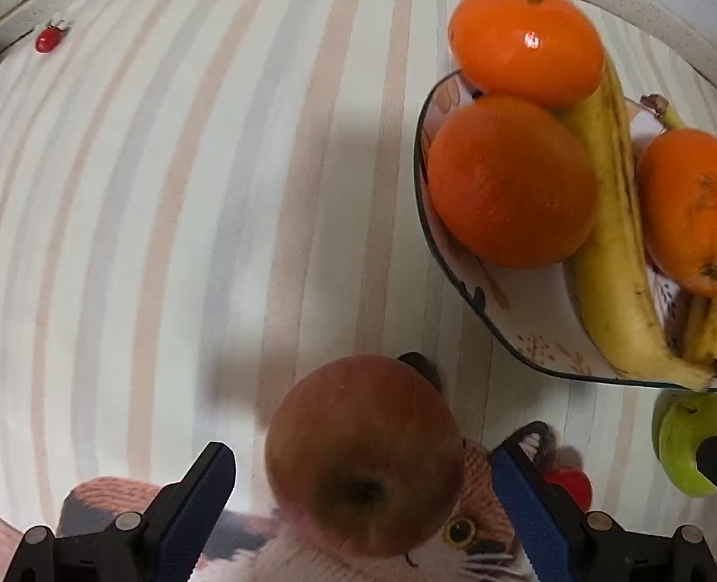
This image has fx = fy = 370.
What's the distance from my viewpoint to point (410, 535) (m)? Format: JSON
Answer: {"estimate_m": 0.082}
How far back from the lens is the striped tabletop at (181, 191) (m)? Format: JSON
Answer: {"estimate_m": 0.156}
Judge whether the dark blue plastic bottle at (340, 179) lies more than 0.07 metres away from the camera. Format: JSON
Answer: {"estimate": null}
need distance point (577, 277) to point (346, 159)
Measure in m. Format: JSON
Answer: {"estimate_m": 0.112}
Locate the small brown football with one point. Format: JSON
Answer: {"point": null}
